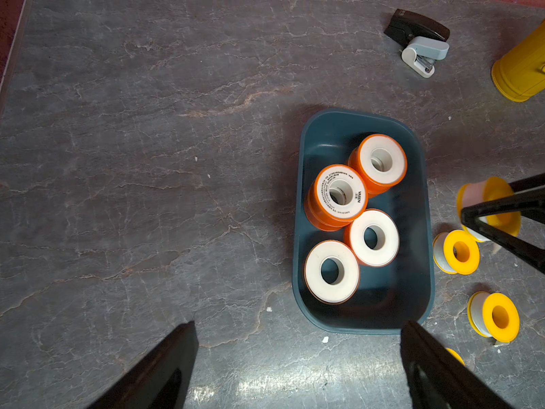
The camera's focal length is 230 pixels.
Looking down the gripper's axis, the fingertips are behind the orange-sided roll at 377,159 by 248mm.
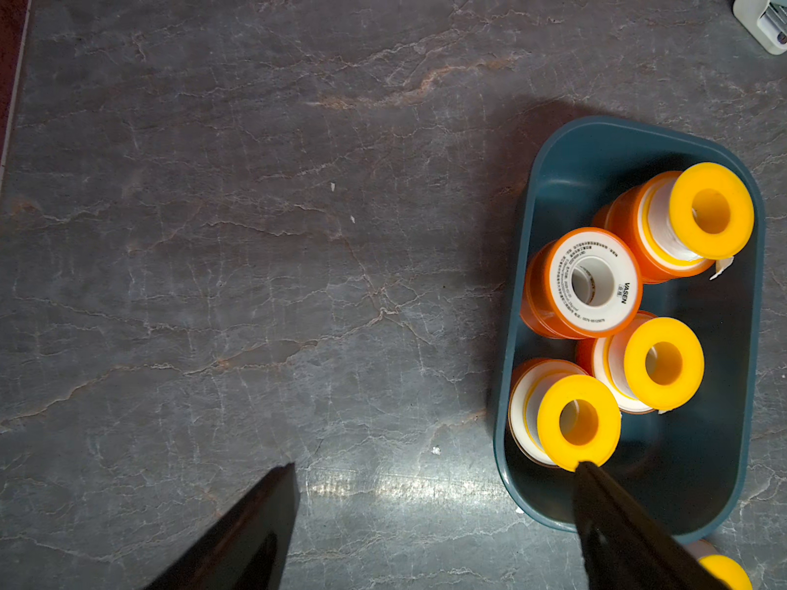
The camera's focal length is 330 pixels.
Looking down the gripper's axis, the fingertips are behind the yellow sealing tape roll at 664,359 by 126mm.
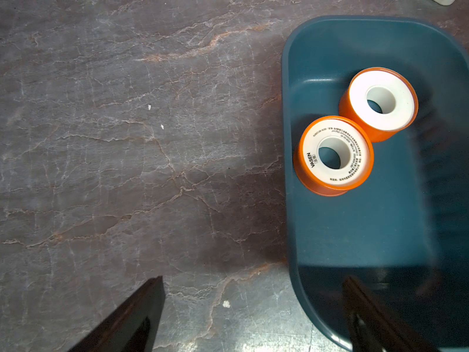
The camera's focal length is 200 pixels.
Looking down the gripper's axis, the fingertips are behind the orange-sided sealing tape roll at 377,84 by 161mm.
